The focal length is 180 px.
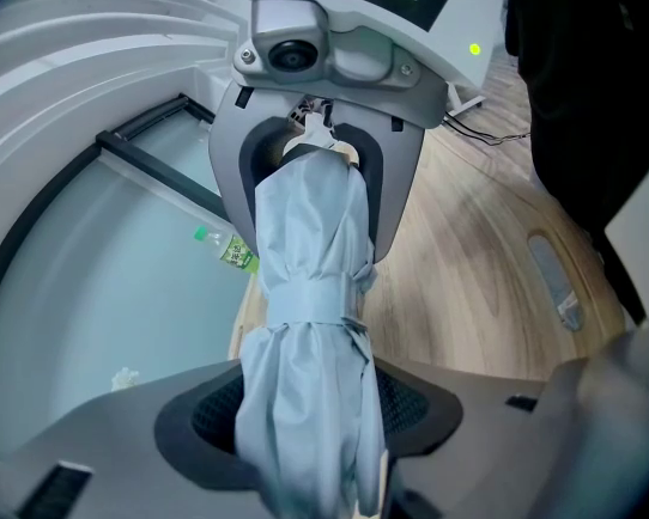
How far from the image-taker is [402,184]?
96mm

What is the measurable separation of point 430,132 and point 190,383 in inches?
20.98

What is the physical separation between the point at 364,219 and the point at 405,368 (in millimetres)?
88

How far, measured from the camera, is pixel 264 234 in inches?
4.19

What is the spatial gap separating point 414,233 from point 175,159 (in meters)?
1.41

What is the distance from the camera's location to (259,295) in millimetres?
536

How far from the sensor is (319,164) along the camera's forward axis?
4.26 inches

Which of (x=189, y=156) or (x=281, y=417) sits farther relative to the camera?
(x=189, y=156)

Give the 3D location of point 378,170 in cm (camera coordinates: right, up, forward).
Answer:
(3.1, 4.9, 9.3)

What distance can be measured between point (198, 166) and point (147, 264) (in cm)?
78.8

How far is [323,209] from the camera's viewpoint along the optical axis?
10.5 centimetres

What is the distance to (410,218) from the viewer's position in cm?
28.7

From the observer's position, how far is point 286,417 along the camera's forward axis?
63 mm

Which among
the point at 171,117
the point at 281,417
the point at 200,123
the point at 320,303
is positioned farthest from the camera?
the point at 200,123

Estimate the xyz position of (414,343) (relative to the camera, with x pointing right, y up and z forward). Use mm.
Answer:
(114, -104, 202)

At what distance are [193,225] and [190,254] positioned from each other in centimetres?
18.4

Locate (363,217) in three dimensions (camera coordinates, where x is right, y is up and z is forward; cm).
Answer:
(2.5, 2.7, 11.2)

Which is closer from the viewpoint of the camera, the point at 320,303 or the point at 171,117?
the point at 320,303

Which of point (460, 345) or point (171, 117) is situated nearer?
point (460, 345)

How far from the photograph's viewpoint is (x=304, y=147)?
0.11 metres

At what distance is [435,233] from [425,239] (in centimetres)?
1.7

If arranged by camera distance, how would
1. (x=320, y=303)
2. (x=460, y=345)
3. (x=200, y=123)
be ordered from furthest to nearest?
(x=200, y=123) → (x=460, y=345) → (x=320, y=303)

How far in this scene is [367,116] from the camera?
7.6cm
